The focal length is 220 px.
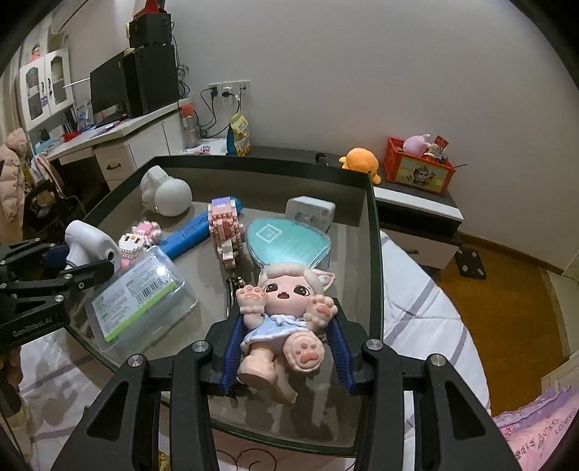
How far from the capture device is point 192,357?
69 mm

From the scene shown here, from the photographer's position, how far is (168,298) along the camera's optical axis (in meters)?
0.137

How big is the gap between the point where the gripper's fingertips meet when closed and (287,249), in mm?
51

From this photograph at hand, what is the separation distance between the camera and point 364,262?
170 mm

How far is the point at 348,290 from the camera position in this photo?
180 mm

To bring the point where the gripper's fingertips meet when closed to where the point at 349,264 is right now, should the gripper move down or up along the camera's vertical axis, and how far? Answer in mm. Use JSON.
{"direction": "up", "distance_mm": 22}

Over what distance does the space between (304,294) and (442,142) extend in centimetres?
122.7

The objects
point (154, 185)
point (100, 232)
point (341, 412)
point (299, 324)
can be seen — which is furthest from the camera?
point (154, 185)

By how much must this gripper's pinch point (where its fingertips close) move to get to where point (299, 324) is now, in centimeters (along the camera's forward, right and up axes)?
(-3.6, 0.5, 0.3)

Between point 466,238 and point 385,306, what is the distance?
62.44 inches

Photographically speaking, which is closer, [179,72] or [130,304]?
[130,304]

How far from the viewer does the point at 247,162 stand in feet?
0.780

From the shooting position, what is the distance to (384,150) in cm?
102.4

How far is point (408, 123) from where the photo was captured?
34.52 inches

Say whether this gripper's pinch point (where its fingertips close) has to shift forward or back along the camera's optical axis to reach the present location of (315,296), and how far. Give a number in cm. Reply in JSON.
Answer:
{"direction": "back", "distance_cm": 2.5}

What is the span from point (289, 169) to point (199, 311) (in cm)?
16.8

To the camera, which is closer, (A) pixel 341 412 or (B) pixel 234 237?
(A) pixel 341 412

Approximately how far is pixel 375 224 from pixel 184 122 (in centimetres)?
124.5

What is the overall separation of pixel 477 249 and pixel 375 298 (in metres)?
1.714

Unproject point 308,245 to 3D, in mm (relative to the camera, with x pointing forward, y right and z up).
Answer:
(169, 17, 2)

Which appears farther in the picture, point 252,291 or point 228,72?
point 228,72

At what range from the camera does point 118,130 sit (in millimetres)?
647

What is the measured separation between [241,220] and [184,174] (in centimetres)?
10.7

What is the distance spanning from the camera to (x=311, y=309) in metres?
0.099

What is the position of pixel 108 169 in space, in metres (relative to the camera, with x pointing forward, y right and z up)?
(0.795, -0.876, 0.393)

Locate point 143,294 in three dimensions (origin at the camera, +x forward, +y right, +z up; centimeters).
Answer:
(13.7, -10.3, -3.3)

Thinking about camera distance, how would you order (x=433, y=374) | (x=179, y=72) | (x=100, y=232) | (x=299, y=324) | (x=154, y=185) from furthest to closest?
1. (x=179, y=72)
2. (x=154, y=185)
3. (x=100, y=232)
4. (x=299, y=324)
5. (x=433, y=374)
